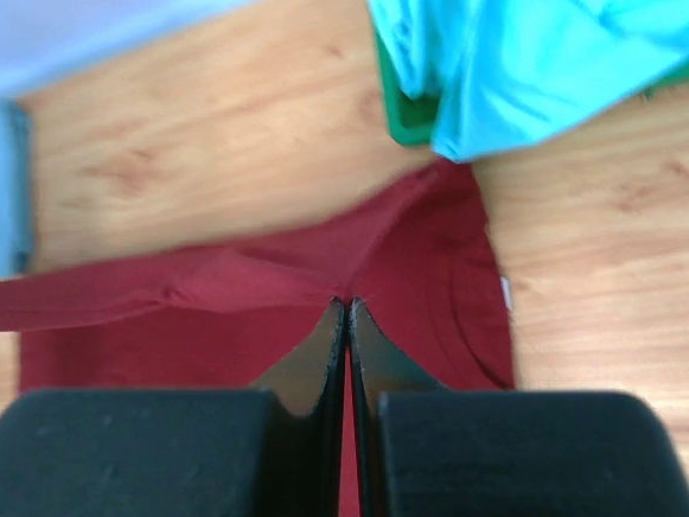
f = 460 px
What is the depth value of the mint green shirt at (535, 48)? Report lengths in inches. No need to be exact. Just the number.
12
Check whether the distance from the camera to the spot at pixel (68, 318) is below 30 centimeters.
No
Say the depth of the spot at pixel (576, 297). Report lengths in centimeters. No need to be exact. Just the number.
35
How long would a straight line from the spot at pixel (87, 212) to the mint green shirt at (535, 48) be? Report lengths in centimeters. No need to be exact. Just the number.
52
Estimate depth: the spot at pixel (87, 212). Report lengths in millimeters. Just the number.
561
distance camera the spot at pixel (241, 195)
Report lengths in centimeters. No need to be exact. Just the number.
48
